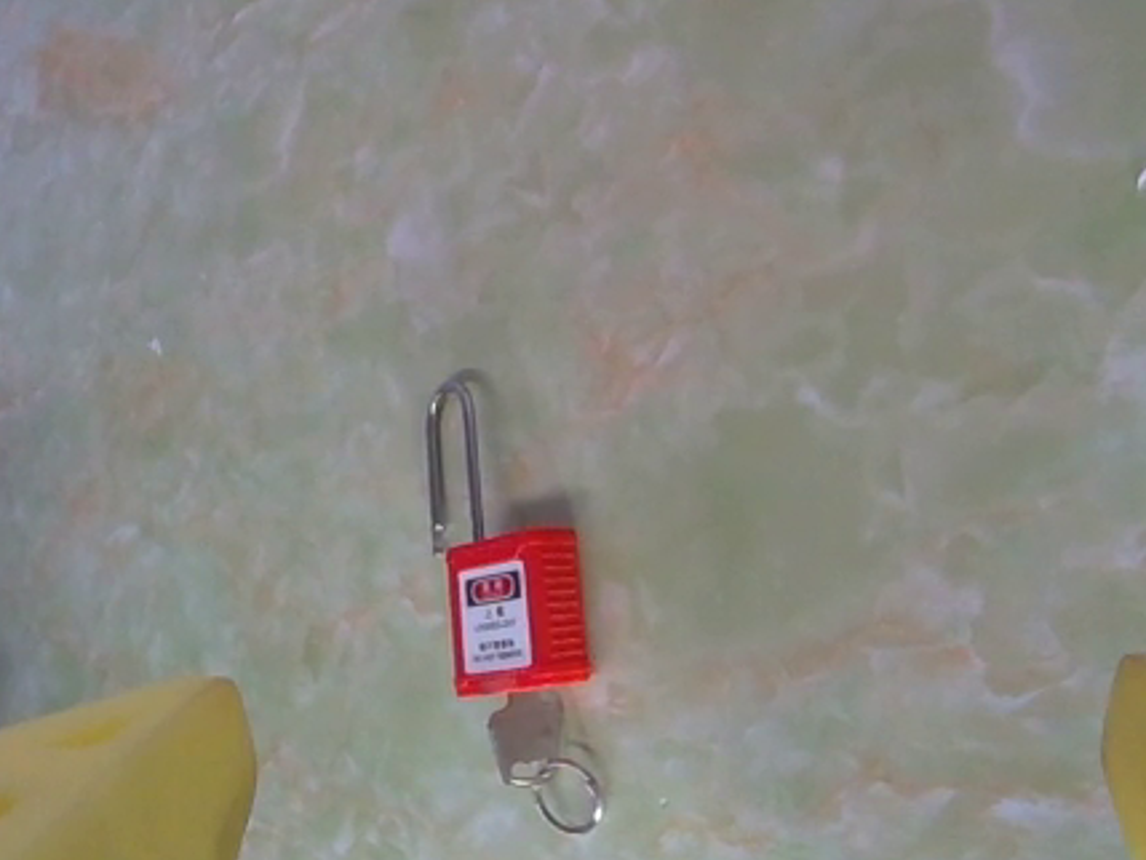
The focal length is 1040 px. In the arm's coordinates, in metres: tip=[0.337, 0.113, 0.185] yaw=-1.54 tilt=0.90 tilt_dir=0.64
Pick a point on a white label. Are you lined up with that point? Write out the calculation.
White label: at (492, 588)
Where the gripper would land if lowered straight down: (1140, 630)
Gap right in the image ≈ -0.175 m
Gap up in the image ≈ 0.013 m
Image right, in the arm's axes = (cos(yaw), sin(yaw)) = (cos(-1.54), sin(-1.54)) = (0.031, -1.000)
Image up, in the arm's axes = (-sin(yaw), cos(yaw)) = (1.000, 0.031)
Move = gap right × image right + gap up × image up = -0.175 × (0.031, -1.000) + 0.013 × (1.000, 0.031) = (0.008, 0.175) m
Target = tip + move = (0.337, 0.113) + (0.008, 0.175) = (0.345, 0.288) m
Distance to move = √(0.008² + 0.175²) = 0.175 m
Lined up (within 0.02 m)? 0.175 ≥ 0.02, so no
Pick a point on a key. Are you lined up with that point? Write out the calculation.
Key: at (527, 722)
Where the gripper would land if lowered straight down: (1140, 630)
Gap right in the image ≈ -0.169 m
Gap up in the image ≈ -0.025 m
Image right, in the arm's axes = (cos(yaw), sin(yaw)) = (cos(-1.54), sin(-1.54)) = (0.031, -1.000)
Image up, in the arm's axes = (-sin(yaw), cos(yaw)) = (1.000, 0.031)
Move = gap right × image right + gap up × image up = -0.169 × (0.031, -1.000) + (-0.025) × (1.000, 0.031) = (-0.030, 0.168) m
Target = tip + move = (0.337, 0.113) + (-0.030, 0.168) = (0.307, 0.281) m
Distance to move = √((-0.030)² + 0.168²) = 0.171 m
Lined up (within 0.02 m)? 0.171 ≥ 0.02, so no
